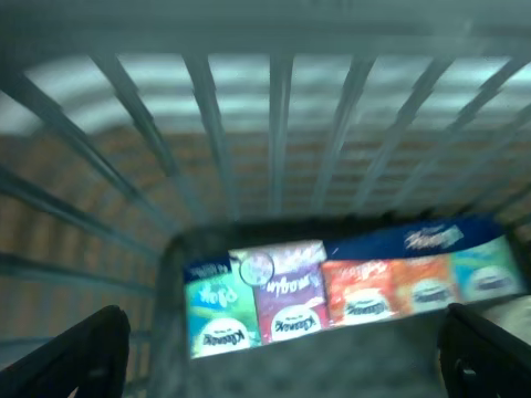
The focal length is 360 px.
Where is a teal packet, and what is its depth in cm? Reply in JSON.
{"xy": [224, 331], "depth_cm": 26.7}
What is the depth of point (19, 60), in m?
0.140
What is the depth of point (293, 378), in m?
0.309
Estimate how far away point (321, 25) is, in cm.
14.4
